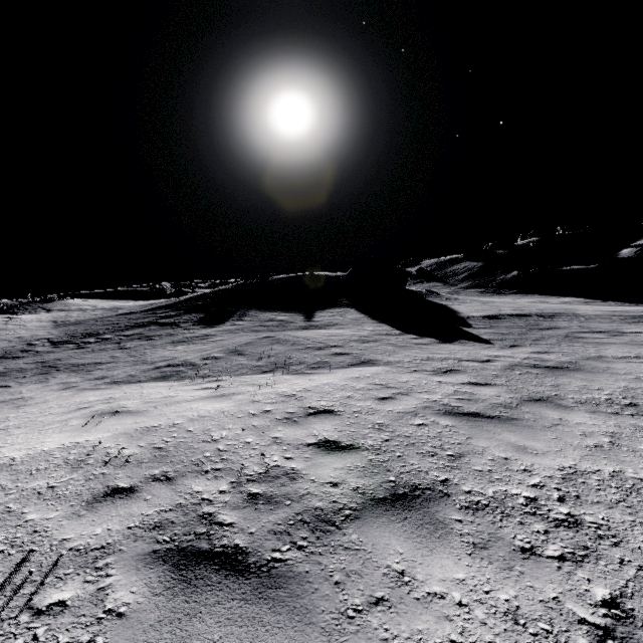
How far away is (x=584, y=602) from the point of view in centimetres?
207

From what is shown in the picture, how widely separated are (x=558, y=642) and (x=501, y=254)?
270 ft

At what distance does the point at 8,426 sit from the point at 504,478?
7944 millimetres

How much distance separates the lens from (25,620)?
76.3 inches

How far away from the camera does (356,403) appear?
5.52 metres

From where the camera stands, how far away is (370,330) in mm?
14773

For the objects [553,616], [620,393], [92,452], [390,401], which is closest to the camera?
[553,616]

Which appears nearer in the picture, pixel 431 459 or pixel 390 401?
pixel 431 459

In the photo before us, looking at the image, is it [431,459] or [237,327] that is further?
[237,327]

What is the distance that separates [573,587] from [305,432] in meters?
2.95

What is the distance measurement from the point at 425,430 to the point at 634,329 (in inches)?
504

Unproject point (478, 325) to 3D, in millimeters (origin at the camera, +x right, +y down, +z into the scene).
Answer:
(7229, 162, 14781)

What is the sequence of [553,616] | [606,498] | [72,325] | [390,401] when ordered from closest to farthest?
[553,616], [606,498], [390,401], [72,325]

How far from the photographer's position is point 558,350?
958 cm

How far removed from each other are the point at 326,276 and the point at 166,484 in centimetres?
2868

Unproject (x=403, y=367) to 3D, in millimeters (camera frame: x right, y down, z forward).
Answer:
(2077, 1160, 8156)

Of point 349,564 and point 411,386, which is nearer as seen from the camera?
point 349,564

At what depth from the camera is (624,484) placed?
10.8ft

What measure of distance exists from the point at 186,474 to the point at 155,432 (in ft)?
4.00

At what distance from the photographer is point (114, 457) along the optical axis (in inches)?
146

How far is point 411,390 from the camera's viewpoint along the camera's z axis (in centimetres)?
628

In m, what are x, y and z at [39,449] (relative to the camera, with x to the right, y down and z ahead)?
(-3.36, 1.53, 3.84)

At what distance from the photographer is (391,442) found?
417 centimetres
